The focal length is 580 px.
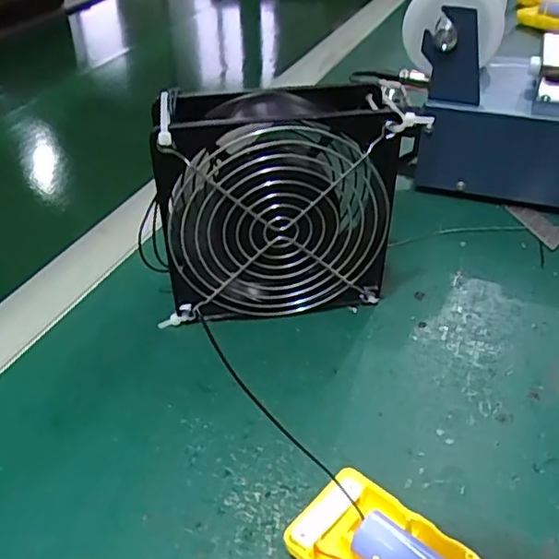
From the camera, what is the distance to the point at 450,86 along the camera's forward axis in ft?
1.271

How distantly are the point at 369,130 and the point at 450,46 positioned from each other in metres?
0.138

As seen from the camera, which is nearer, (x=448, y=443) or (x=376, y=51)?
(x=448, y=443)

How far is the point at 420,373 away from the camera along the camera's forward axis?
30.9cm

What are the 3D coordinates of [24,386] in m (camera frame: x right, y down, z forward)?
(-0.133, 0.056, 0.304)

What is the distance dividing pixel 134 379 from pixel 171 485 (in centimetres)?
6.8

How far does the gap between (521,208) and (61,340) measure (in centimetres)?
32.3

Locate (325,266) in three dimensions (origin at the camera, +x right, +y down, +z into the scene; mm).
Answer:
(25, -7, 321)

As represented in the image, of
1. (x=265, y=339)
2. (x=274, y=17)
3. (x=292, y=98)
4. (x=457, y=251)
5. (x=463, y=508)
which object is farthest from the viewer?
(x=274, y=17)

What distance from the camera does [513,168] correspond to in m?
0.402

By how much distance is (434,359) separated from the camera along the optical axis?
0.316 m

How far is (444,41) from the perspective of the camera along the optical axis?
373 millimetres

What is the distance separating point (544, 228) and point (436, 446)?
205 millimetres

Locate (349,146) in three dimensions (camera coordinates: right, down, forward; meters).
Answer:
(0.033, -0.063, 0.277)

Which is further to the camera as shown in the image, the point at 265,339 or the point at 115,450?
the point at 265,339

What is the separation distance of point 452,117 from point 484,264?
105 millimetres

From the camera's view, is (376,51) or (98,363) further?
(376,51)

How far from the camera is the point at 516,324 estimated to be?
1.093 ft

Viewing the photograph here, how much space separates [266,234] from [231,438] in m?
0.104

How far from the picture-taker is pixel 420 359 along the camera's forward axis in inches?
12.41

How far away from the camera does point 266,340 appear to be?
0.326 meters

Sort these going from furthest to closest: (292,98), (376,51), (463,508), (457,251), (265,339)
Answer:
(376,51)
(457,251)
(265,339)
(292,98)
(463,508)

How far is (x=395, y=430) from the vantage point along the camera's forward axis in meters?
0.283
